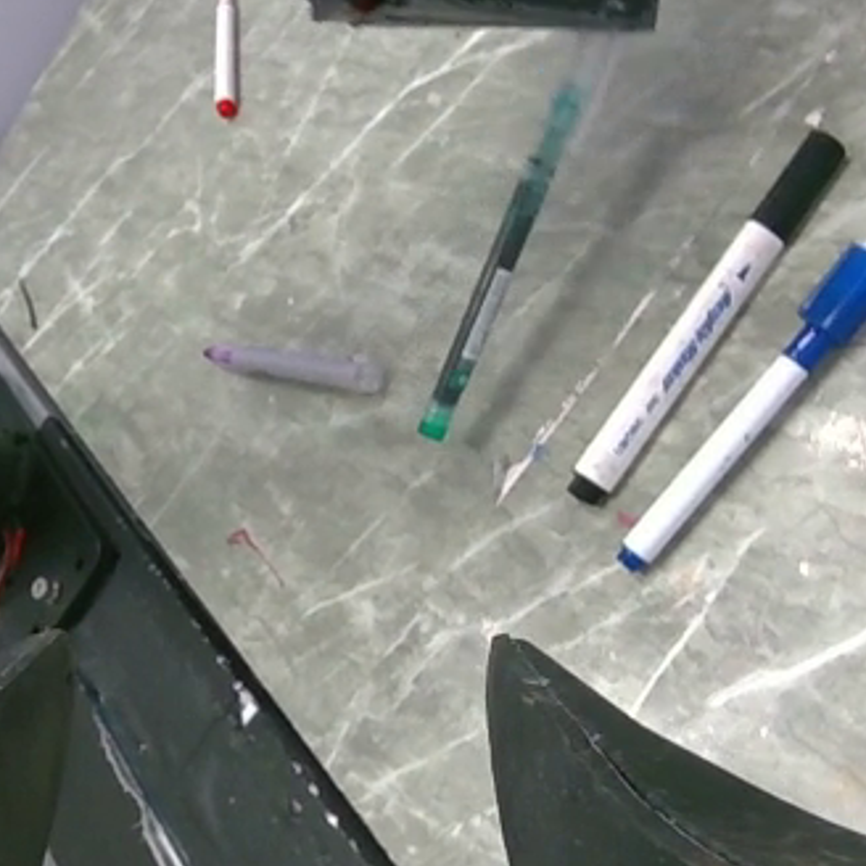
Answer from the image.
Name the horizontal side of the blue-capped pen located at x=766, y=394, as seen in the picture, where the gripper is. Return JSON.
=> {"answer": "left"}
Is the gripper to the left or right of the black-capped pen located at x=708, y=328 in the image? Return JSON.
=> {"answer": "left"}
